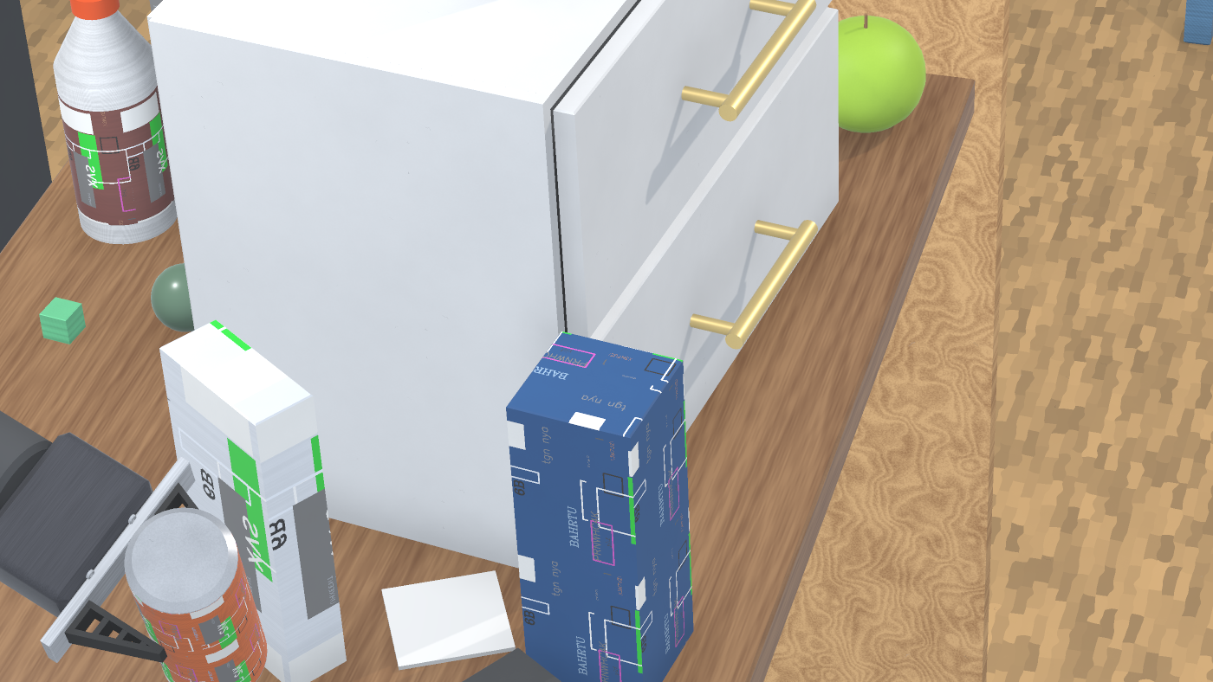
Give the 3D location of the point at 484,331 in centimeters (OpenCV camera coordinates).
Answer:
(-6.5, -0.5, 179.6)

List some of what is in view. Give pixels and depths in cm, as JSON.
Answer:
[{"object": "cube", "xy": [62, 320], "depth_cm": 206.8}, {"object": "bottle", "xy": [113, 126], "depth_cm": 210.5}]

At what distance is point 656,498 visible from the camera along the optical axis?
1739 millimetres

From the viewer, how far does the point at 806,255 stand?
2.118m

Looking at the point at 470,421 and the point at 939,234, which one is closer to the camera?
the point at 470,421

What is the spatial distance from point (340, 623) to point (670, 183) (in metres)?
0.302

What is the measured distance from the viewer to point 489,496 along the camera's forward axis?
1870 millimetres

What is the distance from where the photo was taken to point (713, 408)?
2001 mm

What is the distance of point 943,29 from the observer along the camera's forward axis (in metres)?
2.311

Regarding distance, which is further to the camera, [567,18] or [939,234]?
[939,234]

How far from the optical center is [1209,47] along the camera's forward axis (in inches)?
153.23

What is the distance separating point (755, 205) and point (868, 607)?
0.737 metres

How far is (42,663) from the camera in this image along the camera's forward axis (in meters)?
1.850

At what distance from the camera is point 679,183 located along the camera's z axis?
73.33 inches

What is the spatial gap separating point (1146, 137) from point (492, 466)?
2035 mm

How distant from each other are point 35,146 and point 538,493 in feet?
3.067

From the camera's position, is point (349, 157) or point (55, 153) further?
point (55, 153)

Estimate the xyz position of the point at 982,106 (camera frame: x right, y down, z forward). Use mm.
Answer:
(263, -164, 2341)
